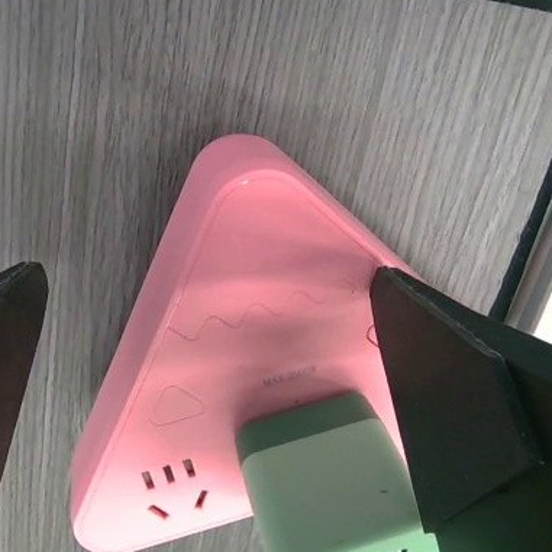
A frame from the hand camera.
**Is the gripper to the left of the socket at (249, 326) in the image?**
Yes.

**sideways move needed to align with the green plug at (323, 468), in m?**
Right: 0.031 meters.

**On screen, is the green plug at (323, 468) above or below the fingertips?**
Below.

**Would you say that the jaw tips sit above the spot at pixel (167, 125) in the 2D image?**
No.

